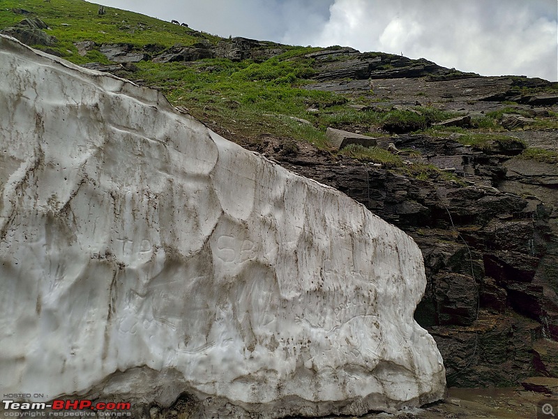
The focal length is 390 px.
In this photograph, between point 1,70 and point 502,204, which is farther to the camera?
point 502,204

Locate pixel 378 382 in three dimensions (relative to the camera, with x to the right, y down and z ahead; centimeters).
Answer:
(131, 228, 521)

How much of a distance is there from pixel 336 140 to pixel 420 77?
61.6 ft

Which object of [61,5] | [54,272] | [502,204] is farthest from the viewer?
[61,5]

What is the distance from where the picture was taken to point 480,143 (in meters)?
12.3

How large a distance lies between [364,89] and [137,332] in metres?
22.2

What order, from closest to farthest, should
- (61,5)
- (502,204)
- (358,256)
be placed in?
(358,256) < (502,204) < (61,5)

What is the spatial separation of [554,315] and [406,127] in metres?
8.93

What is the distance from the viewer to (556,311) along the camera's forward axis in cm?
773

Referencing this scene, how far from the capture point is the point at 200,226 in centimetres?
433

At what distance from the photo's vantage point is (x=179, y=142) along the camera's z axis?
176 inches

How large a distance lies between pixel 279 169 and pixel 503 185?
819cm

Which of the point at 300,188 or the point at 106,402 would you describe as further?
the point at 300,188

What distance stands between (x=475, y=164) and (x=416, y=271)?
597 cm

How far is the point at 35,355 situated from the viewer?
10.1 ft

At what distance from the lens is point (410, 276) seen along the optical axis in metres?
6.58

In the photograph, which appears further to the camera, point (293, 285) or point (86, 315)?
point (293, 285)

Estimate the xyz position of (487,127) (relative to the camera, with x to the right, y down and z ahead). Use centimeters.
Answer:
(853, -334, 1611)

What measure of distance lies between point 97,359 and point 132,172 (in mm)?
1768

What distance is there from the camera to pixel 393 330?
19.1ft

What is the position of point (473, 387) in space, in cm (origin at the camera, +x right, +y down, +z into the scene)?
(328, 300, 664)

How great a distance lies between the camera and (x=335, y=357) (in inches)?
193

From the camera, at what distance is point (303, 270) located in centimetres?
517
